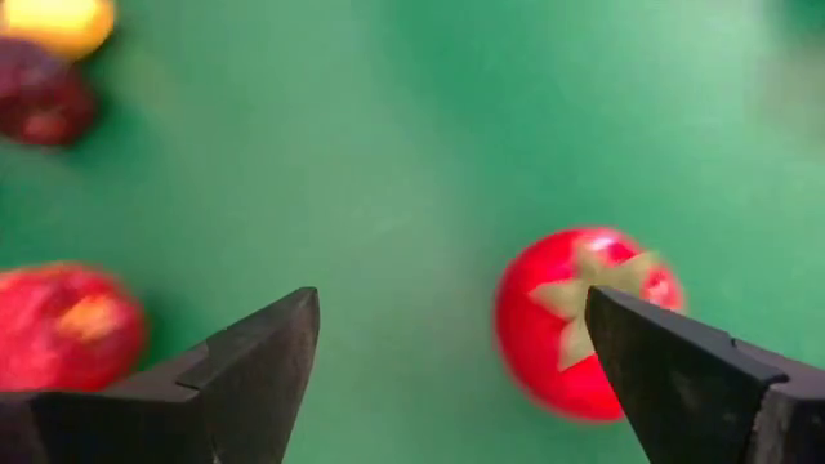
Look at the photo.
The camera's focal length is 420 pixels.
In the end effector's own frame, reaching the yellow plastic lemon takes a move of 10 in to the left, 4 in up and 9 in forward.
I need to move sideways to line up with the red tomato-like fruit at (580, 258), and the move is 2 in to the right.
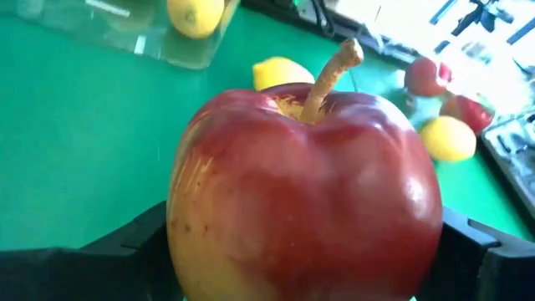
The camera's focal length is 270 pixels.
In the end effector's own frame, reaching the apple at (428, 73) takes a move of 9 in to the right, 1 in up and 13 in forward.
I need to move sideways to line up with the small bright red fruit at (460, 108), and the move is 11 in to the right.
